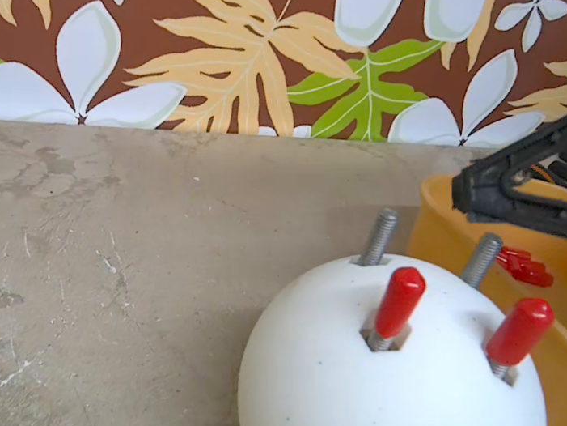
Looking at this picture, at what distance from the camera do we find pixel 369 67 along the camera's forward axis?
681 millimetres

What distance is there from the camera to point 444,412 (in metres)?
0.193

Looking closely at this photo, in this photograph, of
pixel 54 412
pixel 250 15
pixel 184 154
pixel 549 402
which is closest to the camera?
pixel 54 412

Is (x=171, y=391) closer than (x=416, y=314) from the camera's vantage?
No

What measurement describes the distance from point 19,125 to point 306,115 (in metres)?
0.335

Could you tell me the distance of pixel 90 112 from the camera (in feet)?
1.846

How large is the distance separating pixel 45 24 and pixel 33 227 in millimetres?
232

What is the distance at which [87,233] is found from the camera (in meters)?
0.379

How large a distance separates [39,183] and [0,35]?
6.83 inches

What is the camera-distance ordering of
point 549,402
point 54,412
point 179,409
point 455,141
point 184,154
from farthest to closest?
1. point 455,141
2. point 184,154
3. point 549,402
4. point 179,409
5. point 54,412

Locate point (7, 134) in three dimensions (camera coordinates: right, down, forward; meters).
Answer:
(-0.254, -0.069, 0.464)

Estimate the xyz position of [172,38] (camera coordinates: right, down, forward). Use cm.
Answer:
(-11.8, -16.9, 56.2)

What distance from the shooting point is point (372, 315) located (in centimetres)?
20.9

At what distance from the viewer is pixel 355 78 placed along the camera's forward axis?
679 millimetres

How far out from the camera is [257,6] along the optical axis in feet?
1.920

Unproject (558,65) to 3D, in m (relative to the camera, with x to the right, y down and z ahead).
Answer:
(0.334, -0.172, 0.797)

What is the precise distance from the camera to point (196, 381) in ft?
0.980

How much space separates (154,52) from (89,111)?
0.295 feet

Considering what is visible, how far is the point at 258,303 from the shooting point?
37.2 cm

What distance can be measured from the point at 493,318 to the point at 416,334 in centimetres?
3.8

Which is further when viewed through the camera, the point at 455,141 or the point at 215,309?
the point at 455,141

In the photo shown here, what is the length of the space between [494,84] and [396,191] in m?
0.273
